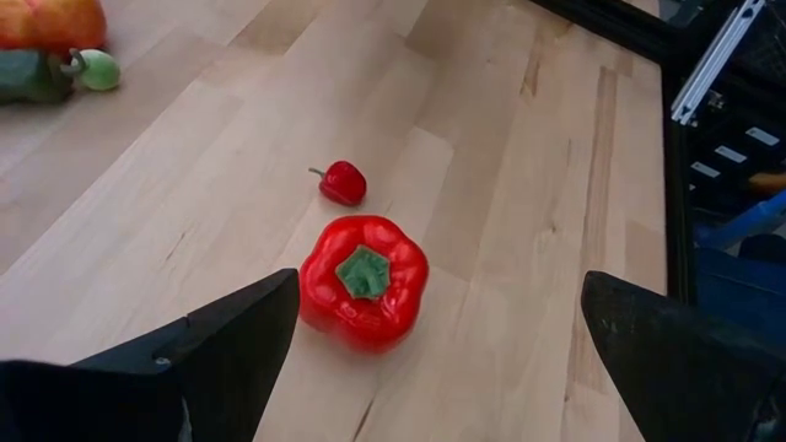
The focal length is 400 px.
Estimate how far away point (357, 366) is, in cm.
26.6
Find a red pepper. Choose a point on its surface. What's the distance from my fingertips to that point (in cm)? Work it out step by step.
Where the fingertips would meet: at (433, 295), depth ≈ 11.0 cm
Red pepper: at (364, 270), depth ≈ 21.5 cm
Forward = object depth - fingertip depth = 21.5 - 11.0 = 10.5 cm
Right of the fingertips ≈ -2.8 cm
Down from the fingertips ≈ 0.5 cm
Total distance = √(forward² + right² + down²) = √(10.5² + (-2.8)² + 0.5²) = 10.9 cm
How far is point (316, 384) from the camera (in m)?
0.25
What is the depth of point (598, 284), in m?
0.10
